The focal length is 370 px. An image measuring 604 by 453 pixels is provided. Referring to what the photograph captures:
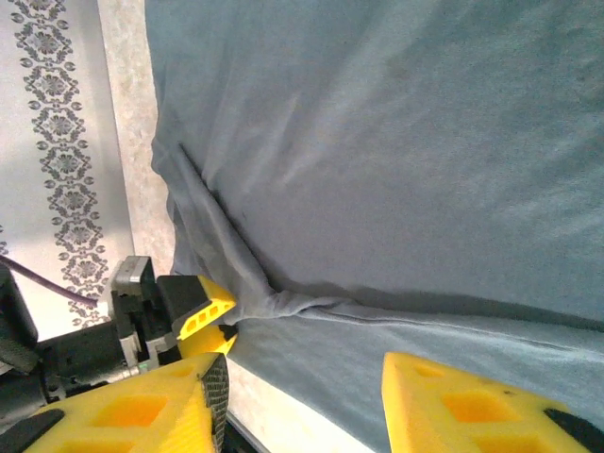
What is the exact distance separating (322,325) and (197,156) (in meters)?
0.219

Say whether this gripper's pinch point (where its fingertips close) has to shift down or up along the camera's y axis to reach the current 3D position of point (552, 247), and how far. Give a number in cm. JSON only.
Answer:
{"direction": "up", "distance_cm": 2.8}

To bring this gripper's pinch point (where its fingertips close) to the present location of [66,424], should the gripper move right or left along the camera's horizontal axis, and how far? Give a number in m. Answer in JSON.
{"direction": "left", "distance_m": 0.039}

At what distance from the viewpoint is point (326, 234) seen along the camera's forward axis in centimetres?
25.5

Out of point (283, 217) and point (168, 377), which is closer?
point (168, 377)

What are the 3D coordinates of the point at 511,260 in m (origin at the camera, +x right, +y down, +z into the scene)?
(0.094, 0.014, 0.165)

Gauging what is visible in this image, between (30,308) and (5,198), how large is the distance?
0.177 metres

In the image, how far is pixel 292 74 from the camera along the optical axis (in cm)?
25.2

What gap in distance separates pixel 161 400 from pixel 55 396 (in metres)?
0.267

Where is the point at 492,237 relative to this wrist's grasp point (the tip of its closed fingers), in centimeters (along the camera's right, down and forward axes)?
(8.7, -3.2, 7.6)

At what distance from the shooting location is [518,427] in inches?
2.30

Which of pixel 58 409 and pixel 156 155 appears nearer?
pixel 58 409

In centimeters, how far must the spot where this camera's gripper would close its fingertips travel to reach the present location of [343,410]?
21.0

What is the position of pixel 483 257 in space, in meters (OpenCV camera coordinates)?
(0.086, 0.013, 0.174)

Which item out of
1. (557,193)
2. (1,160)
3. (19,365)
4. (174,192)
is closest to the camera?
(557,193)

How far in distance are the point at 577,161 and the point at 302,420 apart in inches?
11.20

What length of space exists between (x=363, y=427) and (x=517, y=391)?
22.1 centimetres

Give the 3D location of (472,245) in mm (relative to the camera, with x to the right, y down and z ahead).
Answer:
(82, 7, 178)

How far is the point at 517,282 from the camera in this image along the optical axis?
0.165 meters

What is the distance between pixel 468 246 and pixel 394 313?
0.211ft

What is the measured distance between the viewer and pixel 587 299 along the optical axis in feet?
0.478

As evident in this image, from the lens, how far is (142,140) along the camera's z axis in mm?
502

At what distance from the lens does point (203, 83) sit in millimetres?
347

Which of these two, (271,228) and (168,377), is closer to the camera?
(168,377)

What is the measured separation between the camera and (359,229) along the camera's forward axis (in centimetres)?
23.1

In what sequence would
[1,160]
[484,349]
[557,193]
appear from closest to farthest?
1. [557,193]
2. [484,349]
3. [1,160]

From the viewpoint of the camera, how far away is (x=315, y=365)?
11.50 inches
